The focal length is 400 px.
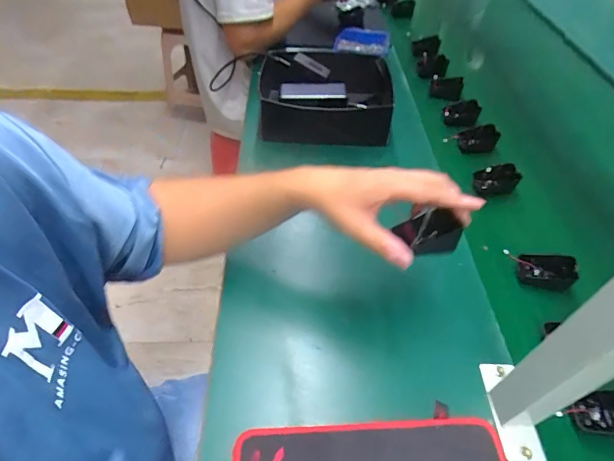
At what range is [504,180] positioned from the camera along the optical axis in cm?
63.1

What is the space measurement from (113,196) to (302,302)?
0.26 metres

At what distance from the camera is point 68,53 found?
164.7cm

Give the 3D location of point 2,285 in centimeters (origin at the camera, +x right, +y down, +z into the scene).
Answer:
(-18.2, 3.3, 23.8)

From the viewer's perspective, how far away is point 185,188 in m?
0.44

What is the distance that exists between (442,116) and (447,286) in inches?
15.14

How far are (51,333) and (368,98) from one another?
2.214ft

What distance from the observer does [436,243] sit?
408 millimetres

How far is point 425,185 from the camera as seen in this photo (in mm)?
380

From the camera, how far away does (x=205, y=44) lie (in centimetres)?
81.6

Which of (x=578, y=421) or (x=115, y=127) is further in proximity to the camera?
(x=115, y=127)

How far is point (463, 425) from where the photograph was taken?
0.41 m

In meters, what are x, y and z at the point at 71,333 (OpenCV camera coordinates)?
(-0.172, 0.075, 0.291)

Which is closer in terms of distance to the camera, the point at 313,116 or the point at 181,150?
the point at 313,116

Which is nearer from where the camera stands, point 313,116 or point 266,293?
point 266,293

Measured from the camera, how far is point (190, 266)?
130.1 centimetres

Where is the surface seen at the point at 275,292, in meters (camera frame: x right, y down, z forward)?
(-0.042, 0.083, 0.531)

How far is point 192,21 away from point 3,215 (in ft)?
2.26

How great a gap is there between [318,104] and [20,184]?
1.601 feet

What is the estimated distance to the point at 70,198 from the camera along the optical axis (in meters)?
0.29

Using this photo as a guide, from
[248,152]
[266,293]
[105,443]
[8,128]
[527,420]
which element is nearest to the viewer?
[8,128]

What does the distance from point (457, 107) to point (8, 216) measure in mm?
731

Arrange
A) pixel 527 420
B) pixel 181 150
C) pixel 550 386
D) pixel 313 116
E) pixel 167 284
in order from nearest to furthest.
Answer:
1. pixel 550 386
2. pixel 527 420
3. pixel 313 116
4. pixel 167 284
5. pixel 181 150
